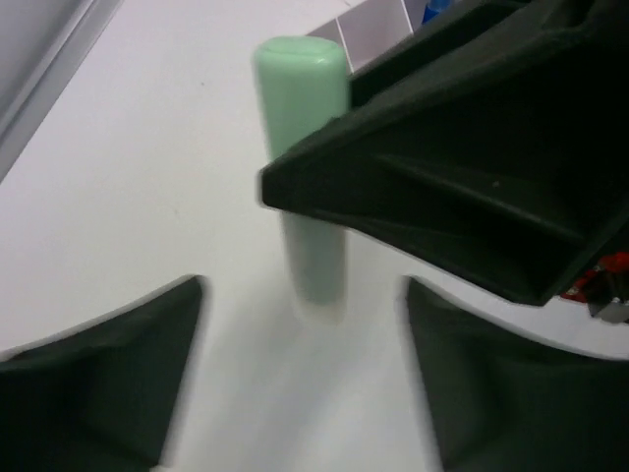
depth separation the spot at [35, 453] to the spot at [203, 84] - 0.351 m.
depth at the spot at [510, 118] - 0.074 m.
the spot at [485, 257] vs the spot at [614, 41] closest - The spot at [614, 41].
